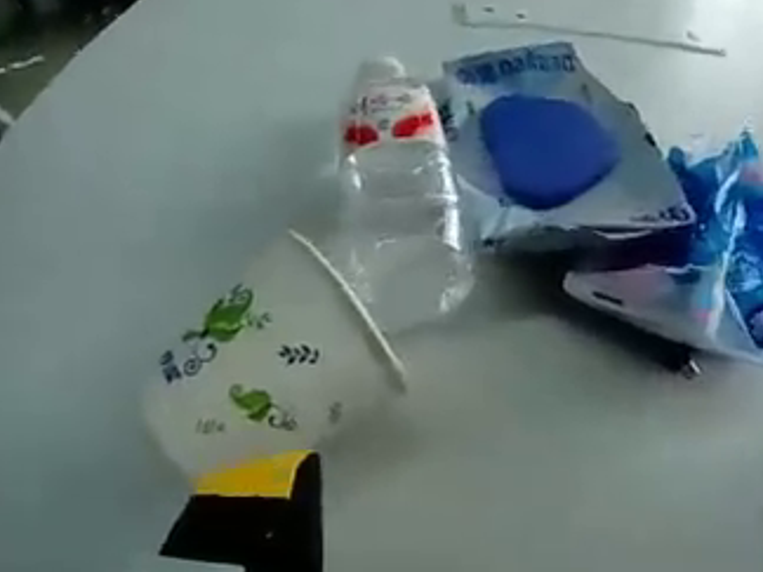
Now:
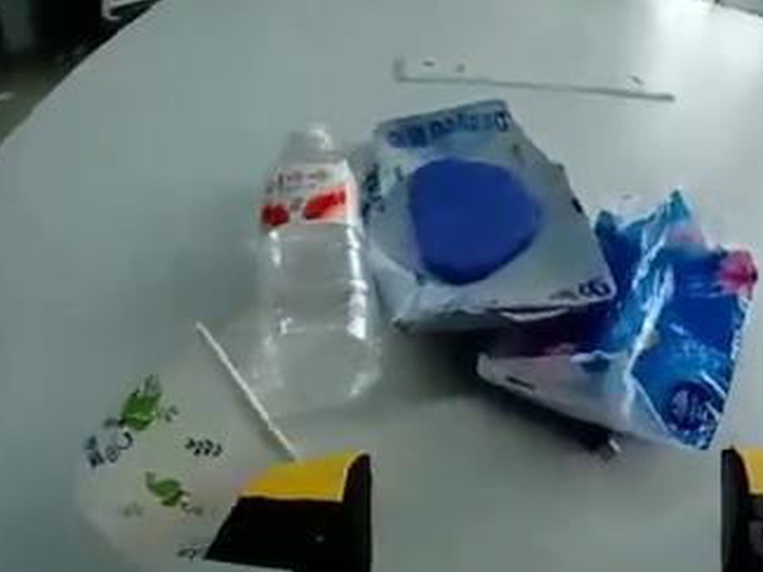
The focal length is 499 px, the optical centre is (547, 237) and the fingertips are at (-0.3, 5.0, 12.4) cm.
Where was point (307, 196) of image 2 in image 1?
[393, 117]
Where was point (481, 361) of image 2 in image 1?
[568, 278]
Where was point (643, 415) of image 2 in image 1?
[729, 329]
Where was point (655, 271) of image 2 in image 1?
[730, 202]
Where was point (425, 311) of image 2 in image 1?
[513, 229]
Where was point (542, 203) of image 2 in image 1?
[616, 137]
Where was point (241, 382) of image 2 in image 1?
[343, 284]
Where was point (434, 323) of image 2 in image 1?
[525, 240]
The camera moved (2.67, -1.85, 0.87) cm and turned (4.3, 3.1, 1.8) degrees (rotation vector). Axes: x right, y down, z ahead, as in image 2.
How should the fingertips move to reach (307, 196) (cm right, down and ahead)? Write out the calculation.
Match in image 1: (393, 117)
Lens distortion: too large to triangulate
Depth by eye ≈ 21.3 cm
Right of the camera ≈ -11.2 cm
Down from the camera ≈ -1.9 cm
From the fingertips = (right, down, depth) - fingertips = (-11.2, -1.9, 21.3) - (-0.3, 5.0, 12.4) = (-10.9, -6.9, 8.9) cm
If I closed now, would that point be between the fingertips? no
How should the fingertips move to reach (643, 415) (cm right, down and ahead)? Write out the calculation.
Match in image 1: (729, 329)
Lens distortion: too large to triangulate
Depth by eye ≈ 17.3 cm
Right of the camera ≈ 3.5 cm
Down from the camera ≈ 6.6 cm
From the fingertips = (right, down, depth) - fingertips = (3.5, 6.6, 17.3) - (-0.3, 5.0, 12.4) = (3.8, 1.6, 4.9) cm
If I closed now, would that point be between the fingertips? no
